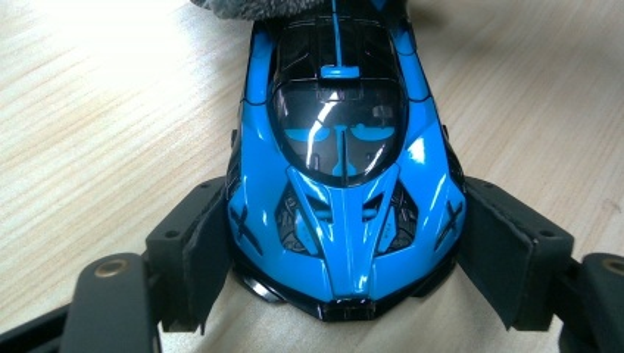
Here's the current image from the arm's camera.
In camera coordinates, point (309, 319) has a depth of 0.094 meters.
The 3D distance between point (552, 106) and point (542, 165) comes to 0.034 meters.
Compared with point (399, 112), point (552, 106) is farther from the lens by 0.049 meters.
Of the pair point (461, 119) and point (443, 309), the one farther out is point (461, 119).
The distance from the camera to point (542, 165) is 0.122 meters.
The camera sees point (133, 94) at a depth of 0.138 meters.
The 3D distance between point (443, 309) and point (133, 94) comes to 0.146 meters.
